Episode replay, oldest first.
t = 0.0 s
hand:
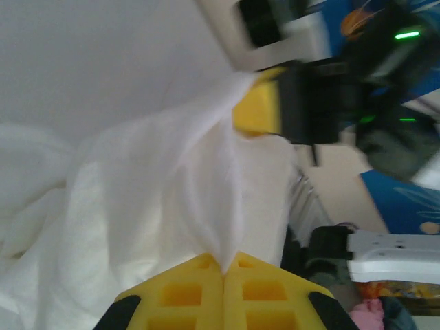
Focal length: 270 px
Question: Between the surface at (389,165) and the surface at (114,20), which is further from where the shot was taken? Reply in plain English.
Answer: Comparing the surface at (389,165) and the surface at (114,20), the more distant object is the surface at (114,20).

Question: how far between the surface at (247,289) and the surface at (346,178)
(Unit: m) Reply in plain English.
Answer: Measured in 3D, the distance from the surface at (247,289) to the surface at (346,178) is 0.688 m.

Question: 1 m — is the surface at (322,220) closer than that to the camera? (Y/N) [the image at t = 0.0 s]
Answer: Y

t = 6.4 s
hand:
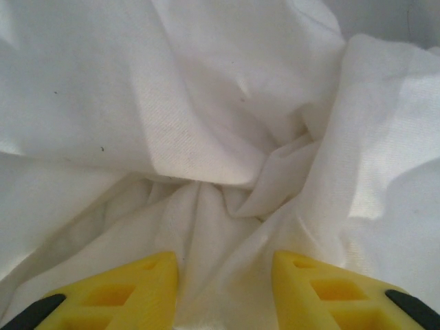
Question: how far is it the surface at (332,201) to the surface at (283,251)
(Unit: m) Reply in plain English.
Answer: In the real scene, the surface at (332,201) and the surface at (283,251) are separated by 0.023 m, point to point.

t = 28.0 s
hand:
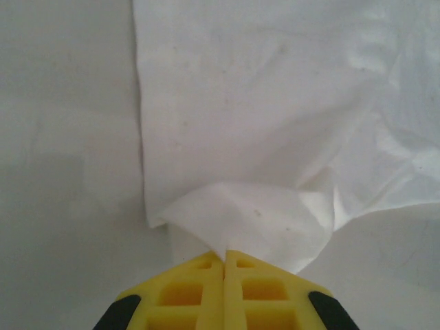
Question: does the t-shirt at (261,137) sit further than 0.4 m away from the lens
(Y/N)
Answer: N

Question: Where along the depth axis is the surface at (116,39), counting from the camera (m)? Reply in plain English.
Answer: Relative to the camera, the surface at (116,39) sits at a depth of 0.128 m.

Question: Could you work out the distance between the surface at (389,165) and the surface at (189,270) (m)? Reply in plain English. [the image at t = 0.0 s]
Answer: The vector from the surface at (389,165) to the surface at (189,270) has a length of 0.256 m.

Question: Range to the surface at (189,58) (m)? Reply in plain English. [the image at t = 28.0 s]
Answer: The distance between the lens and the surface at (189,58) is 0.148 m.

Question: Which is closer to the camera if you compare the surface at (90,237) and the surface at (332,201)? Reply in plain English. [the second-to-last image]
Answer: From the camera's viewpoint, the closer of the surface at (90,237) and the surface at (332,201) is the surface at (332,201).

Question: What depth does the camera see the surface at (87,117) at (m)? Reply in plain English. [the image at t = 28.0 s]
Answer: The surface at (87,117) is at a depth of 0.120 m.

